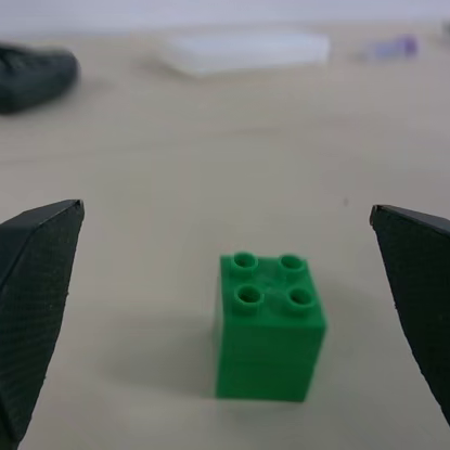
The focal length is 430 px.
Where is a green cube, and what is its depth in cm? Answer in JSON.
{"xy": [270, 325], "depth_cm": 12.7}
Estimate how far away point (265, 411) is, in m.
0.139
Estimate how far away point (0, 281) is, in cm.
6.2
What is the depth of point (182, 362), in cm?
15.3
